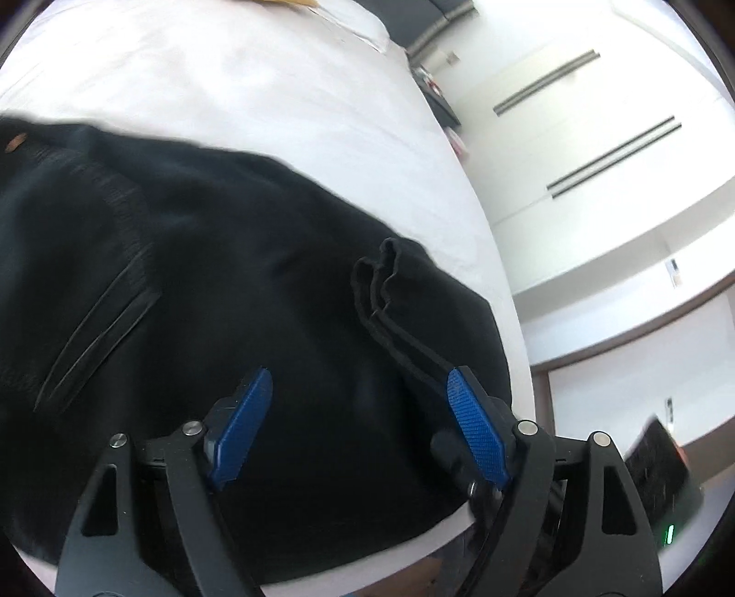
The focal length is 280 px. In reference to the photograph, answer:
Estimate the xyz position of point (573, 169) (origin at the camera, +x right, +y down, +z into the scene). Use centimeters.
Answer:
(121.2, -75.5, 116.4)

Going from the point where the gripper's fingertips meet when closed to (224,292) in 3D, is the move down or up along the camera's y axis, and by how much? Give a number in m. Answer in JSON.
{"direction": "up", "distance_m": 0.041}

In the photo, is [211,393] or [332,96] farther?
[332,96]

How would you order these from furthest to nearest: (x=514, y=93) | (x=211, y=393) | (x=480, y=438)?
1. (x=514, y=93)
2. (x=211, y=393)
3. (x=480, y=438)

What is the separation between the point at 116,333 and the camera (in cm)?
11.8

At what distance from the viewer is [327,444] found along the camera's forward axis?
17.8 cm

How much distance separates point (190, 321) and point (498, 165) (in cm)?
191.5

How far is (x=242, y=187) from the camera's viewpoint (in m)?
0.217

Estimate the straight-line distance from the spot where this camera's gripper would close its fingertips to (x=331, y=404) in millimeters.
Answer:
77

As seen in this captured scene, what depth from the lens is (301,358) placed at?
19.6 centimetres

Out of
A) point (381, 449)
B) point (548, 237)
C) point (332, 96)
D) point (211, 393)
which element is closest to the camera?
point (211, 393)

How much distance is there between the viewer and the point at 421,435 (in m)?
0.223

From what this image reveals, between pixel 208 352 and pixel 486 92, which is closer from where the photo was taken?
pixel 208 352

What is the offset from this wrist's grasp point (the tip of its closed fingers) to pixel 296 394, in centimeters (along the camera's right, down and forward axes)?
(-4.3, 2.7, 5.1)

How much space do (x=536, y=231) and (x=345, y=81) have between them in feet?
4.082

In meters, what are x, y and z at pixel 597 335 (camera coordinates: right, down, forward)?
(1.414, 0.198, 1.274)

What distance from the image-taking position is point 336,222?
10.80 inches

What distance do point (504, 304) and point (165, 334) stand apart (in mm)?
603

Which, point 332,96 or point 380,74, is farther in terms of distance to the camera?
point 380,74

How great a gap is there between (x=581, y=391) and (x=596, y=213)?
1367 millimetres

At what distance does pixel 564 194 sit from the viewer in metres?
1.188

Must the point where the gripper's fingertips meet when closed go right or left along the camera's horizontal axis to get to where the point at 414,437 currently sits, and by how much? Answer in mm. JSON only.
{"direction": "right", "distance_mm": 46}

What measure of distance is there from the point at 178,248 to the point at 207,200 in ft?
0.165

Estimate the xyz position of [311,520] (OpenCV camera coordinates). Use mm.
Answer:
(-32, 143, 146)

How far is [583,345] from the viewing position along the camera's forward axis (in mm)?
1335

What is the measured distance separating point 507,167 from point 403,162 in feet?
4.684

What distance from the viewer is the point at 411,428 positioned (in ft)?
0.734
